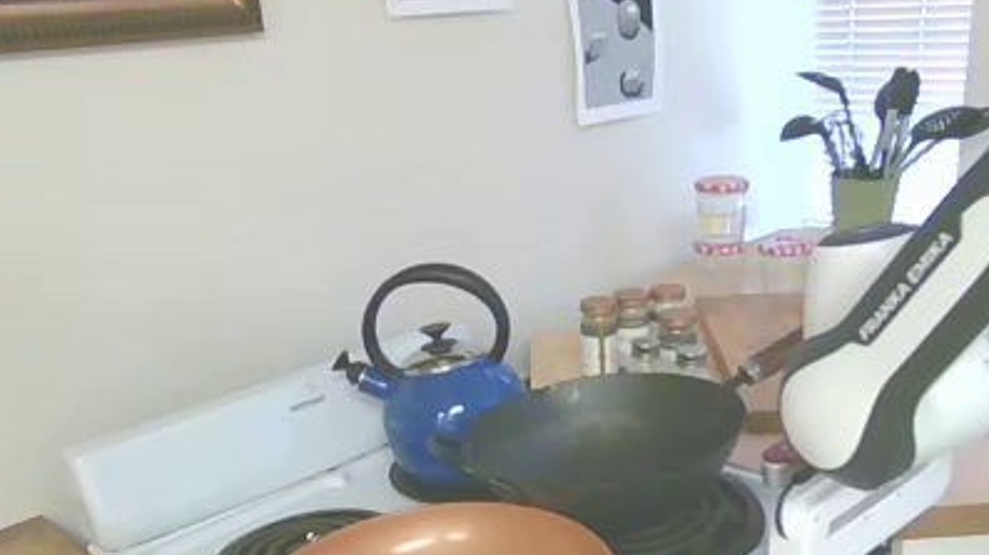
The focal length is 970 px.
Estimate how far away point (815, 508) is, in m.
0.699
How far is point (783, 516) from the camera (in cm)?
70.1
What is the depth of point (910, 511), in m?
0.782
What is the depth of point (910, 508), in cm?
78.1
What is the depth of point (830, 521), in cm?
71.8
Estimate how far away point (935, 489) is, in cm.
79.8
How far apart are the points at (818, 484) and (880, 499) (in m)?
0.072
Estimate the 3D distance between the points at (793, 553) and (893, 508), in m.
0.113
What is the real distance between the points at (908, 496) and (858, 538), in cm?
6.6
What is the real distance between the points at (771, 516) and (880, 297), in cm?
23.3
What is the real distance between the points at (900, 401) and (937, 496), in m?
0.305
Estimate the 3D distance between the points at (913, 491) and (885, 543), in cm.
4.7
